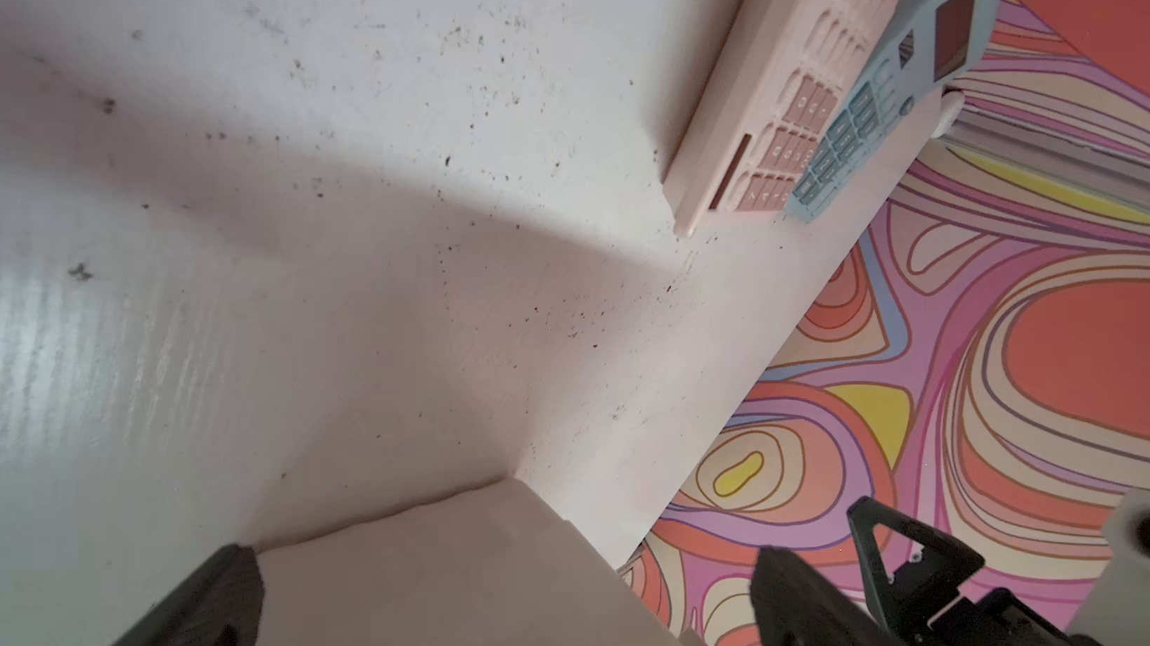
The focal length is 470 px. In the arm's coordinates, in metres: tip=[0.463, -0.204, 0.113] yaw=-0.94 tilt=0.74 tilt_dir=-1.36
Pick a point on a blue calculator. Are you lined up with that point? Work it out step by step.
Blue calculator: pixel (933, 42)
Spot straight below the gripper: (337, 314)
Gap right in the picture ≈ 0.366 m
Gap up in the picture ≈ 0.018 m
Picture right, in the arm's axes = (cos(yaw), sin(yaw)) = (cos(-0.94), sin(-0.94)) = (0.590, -0.808)
Picture up, in the arm's axes = (-sin(yaw), cos(yaw)) = (0.808, 0.590)
Move = gap right * picture right + gap up * picture up = 0.366 * (0.590, -0.808) + 0.018 * (0.808, 0.590) = (0.230, -0.285) m
Target = tip + move = (0.463, -0.204) + (0.230, -0.285) = (0.693, -0.489) m
Distance to move = sqrt(0.230^2 + (-0.285)^2) = 0.366 m
Lined up (within 0.02 m)? 0.366 >= 0.02, so no
